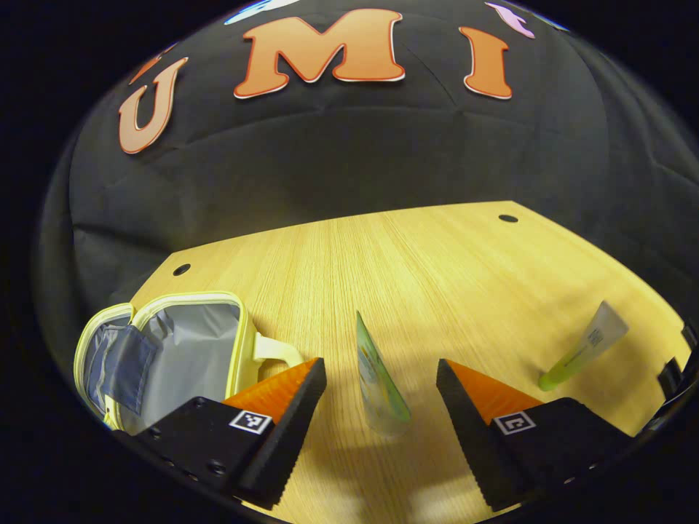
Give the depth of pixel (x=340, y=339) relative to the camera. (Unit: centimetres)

27 cm

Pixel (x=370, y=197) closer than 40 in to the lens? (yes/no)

yes

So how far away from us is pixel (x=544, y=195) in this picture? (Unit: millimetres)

570 mm

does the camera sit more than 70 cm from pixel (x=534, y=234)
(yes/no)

no

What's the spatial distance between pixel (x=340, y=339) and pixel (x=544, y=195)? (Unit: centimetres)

83 cm

